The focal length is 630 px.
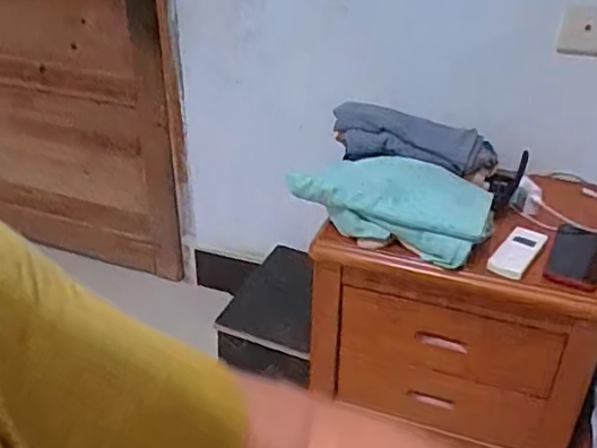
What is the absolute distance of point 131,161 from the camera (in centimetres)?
169.7

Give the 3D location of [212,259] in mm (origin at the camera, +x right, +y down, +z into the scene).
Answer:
(-236, 97, 1725)

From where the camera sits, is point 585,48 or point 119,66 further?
point 119,66

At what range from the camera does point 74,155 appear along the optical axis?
1.755m

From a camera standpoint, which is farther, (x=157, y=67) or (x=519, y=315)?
(x=157, y=67)

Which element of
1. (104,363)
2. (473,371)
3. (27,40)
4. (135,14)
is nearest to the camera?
(104,363)

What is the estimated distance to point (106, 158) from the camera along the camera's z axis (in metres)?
1.721

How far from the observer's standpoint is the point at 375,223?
1.036 meters

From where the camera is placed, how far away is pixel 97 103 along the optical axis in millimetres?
1647

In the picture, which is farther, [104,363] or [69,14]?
[69,14]

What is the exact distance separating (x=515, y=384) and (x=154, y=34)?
1075 mm

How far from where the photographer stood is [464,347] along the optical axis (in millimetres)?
1104

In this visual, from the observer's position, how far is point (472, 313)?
1.054 m

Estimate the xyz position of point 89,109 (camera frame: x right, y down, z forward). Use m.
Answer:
(-0.549, -0.302, 1.665)

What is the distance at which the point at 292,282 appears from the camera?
1.609 m

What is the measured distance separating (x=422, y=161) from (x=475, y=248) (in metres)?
0.220

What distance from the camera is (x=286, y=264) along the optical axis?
5.256ft

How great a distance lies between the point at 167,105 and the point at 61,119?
0.350m

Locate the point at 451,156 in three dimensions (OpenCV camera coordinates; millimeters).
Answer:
(280, -123, 1157)

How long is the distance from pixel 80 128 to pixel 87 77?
0.161 metres

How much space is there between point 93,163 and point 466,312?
3.710ft

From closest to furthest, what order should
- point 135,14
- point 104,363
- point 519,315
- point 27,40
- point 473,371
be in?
point 104,363 → point 519,315 → point 473,371 → point 135,14 → point 27,40

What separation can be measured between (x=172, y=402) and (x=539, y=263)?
888 millimetres
